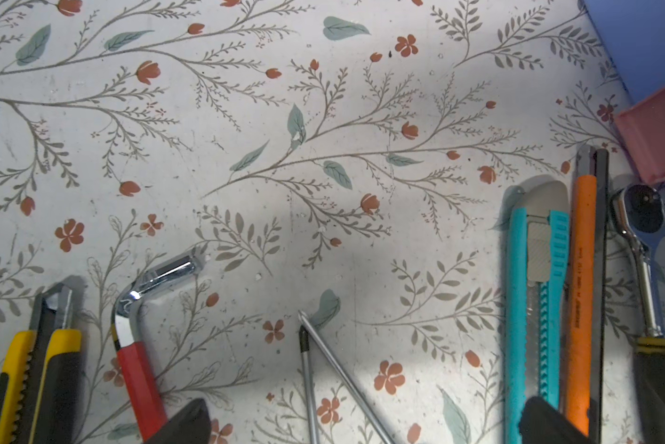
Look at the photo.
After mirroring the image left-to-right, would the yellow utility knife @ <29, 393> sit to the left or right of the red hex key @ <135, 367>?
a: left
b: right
b
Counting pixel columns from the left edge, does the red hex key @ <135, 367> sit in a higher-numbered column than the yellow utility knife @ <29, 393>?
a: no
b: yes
b
